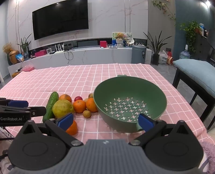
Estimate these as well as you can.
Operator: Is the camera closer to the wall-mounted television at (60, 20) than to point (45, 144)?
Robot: no
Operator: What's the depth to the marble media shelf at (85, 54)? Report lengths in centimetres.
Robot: 169.8 centimetres
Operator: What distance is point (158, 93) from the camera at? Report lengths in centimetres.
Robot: 27.1 centimetres
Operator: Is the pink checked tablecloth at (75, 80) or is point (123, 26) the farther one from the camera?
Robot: point (123, 26)
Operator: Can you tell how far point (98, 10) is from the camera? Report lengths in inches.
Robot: 56.6 inches
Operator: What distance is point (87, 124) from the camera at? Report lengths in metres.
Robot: 0.272 metres
